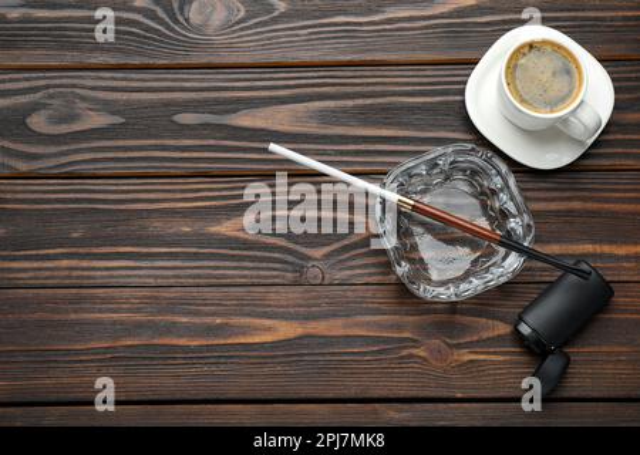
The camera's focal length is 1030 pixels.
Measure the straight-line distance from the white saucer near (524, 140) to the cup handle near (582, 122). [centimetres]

About 4.6 centimetres.

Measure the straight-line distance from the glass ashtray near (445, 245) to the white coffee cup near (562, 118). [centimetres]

About 12.7 centimetres.

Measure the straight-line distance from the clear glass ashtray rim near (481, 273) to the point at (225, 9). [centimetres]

About 27.8 centimetres.

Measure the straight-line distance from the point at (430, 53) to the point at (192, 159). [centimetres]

About 19.6 centimetres.

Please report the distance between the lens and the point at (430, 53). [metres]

Estimated at 0.778 metres.

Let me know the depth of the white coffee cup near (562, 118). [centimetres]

I'd estimate 72.4 centimetres.

